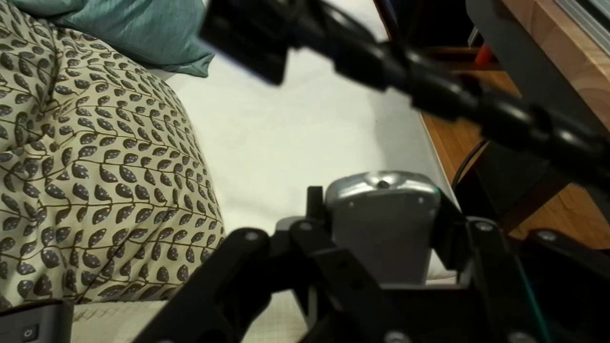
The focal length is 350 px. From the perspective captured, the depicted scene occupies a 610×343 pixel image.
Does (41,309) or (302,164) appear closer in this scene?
(41,309)

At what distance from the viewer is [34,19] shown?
0.44 m

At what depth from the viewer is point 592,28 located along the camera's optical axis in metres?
0.37

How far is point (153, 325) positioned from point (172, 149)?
1.261ft

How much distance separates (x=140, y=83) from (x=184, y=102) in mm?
138

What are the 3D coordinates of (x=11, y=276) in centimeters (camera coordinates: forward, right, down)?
(27.5, -23.3, 8.1)

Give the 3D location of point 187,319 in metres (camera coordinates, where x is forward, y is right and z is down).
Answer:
(0.083, -0.029, 0.035)

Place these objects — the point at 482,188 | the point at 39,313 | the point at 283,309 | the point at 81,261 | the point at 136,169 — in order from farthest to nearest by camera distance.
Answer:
the point at 482,188
the point at 136,169
the point at 81,261
the point at 283,309
the point at 39,313

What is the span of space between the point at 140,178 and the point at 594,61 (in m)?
0.48

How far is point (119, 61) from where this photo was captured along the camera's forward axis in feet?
1.55

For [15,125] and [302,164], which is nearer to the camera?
[15,125]

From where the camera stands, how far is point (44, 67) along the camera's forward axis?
1.307ft

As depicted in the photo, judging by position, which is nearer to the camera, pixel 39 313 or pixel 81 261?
pixel 39 313

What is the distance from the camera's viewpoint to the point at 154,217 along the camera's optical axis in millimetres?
372

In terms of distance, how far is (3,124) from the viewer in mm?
328

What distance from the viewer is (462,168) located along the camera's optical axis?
2.034 feet

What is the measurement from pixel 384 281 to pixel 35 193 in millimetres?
337

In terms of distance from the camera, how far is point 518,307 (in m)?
0.08

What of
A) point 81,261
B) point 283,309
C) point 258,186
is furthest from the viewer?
point 258,186

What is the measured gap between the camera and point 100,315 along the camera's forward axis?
279 mm

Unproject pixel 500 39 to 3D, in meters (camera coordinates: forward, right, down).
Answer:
(0.477, 0.263, -0.183)

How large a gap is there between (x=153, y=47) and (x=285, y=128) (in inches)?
10.49

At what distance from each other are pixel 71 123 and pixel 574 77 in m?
0.53
